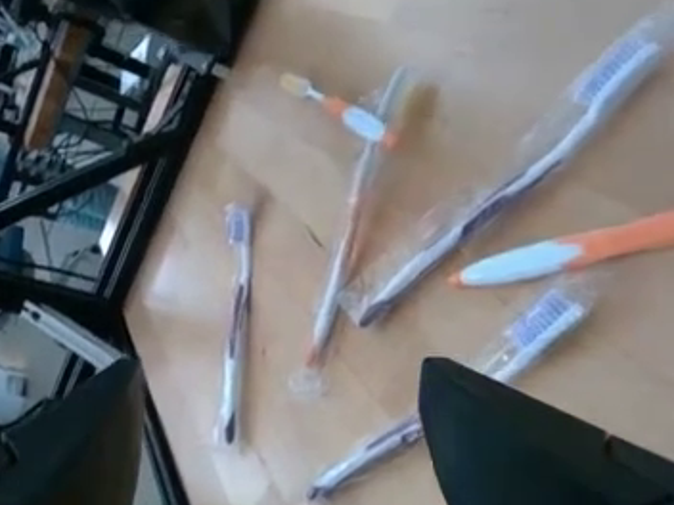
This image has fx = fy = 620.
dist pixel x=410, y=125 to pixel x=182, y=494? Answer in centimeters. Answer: Close to 33 centimeters.
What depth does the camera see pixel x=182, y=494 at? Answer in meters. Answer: 0.48 meters from the camera.
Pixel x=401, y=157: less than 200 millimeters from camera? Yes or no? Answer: no
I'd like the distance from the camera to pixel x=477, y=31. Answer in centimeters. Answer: Estimated at 36 centimeters.
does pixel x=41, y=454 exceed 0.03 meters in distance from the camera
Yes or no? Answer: yes
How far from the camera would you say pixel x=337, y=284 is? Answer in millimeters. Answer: Roughly 378 millimeters from the viewpoint.
